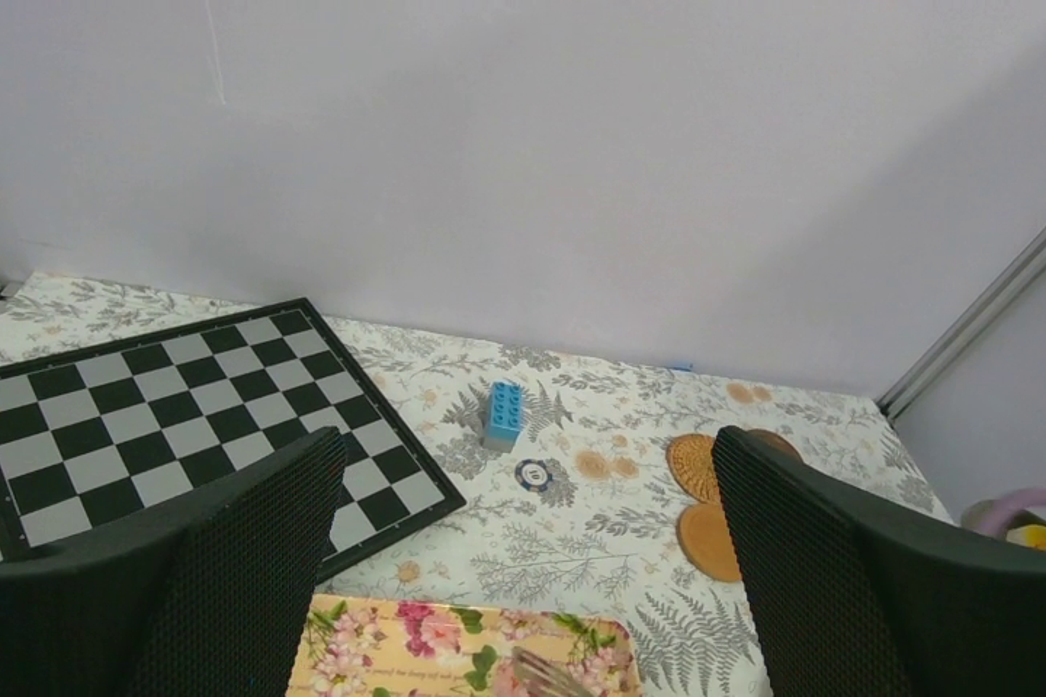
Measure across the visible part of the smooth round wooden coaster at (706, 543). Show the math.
Physical span ≈ 8.0 cm
Edges: (695, 506), (716, 580)
Span in pixels = sqrt((716 - 695)^2 + (580 - 506)^2) = 77 px
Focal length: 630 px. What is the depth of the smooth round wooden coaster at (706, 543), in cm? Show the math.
Depth = focal length * physical span / span in pixels = 630 * 8.0 / 77 = 65.5 cm
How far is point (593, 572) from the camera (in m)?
0.59
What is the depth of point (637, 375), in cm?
82.8
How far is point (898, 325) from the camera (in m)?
0.87
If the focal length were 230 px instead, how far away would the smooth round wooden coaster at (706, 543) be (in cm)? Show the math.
Depth = focal length * physical span / span in pixels = 230 * 8.0 / 77 = 23.9 cm
